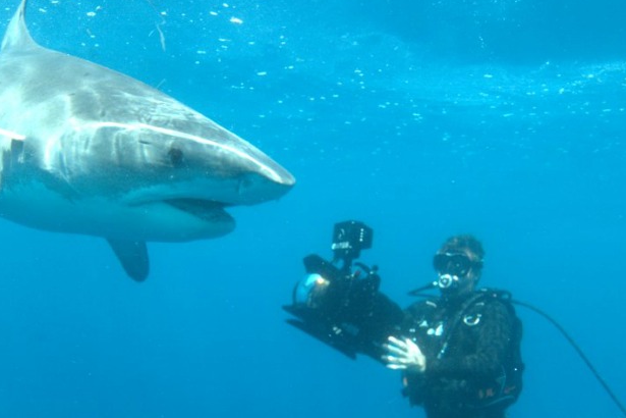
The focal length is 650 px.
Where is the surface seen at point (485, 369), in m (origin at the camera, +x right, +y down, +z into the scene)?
(1.49, 1.39, 5.49)

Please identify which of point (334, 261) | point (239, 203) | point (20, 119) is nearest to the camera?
point (239, 203)

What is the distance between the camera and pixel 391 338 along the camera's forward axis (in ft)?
18.7

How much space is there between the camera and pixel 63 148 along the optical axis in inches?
165

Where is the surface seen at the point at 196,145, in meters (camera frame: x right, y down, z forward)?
(-0.63, -0.34, 3.58)

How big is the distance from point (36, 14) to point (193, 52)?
13.3 ft

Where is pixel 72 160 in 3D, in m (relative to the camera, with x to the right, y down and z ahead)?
(-1.50, -0.29, 4.13)

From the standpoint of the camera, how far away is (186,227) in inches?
156

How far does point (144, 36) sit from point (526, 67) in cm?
1043

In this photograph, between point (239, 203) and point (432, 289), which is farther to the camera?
point (432, 289)

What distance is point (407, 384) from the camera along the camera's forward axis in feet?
19.5

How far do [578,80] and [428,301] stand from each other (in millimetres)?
14684

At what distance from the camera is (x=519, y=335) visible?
6.23 metres

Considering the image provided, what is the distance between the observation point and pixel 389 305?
19.2 feet

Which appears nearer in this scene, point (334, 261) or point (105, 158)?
point (105, 158)

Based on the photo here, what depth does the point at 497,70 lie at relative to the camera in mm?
18662

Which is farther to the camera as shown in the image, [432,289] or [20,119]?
[432,289]

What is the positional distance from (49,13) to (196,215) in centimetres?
1448

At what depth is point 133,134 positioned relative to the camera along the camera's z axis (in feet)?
12.7

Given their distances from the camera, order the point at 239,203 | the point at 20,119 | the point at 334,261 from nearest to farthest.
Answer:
the point at 239,203 → the point at 20,119 → the point at 334,261

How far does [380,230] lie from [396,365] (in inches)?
2615

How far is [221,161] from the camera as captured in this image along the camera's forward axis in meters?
3.48

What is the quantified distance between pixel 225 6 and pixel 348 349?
1135cm
